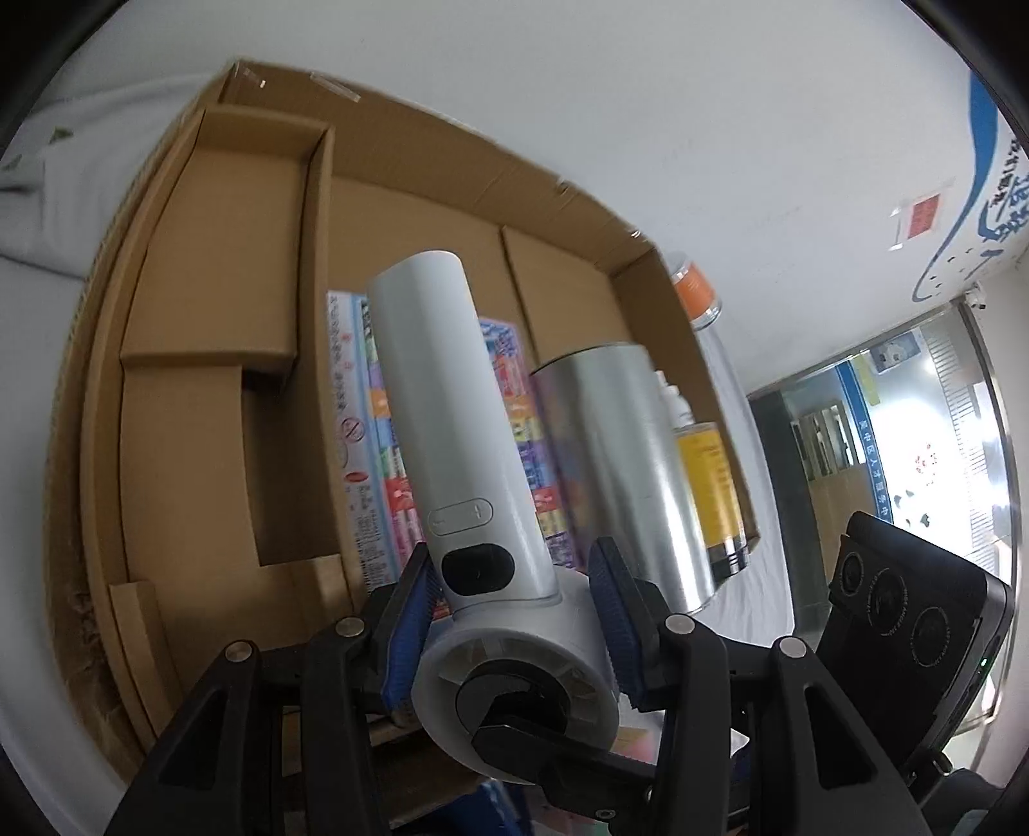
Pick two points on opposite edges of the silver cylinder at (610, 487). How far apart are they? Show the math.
Real size ≈ 6.6 cm
Edges: (566, 500), (683, 468)
Size in pixels = √((683 − 566)² + (500 − 468)²) = 121 px
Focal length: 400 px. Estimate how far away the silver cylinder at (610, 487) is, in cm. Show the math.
Distance from the camera = focal length × real size / size in pixels = 400 × 6.6 / 121 = 21.8 cm
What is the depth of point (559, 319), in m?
0.306
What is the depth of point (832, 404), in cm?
207.3
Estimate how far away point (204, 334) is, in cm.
9.9
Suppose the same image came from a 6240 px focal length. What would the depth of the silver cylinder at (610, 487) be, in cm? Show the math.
Distance from the camera = focal length × real size / size in pixels = 6240 × 6.6 / 121 = 340.4 cm
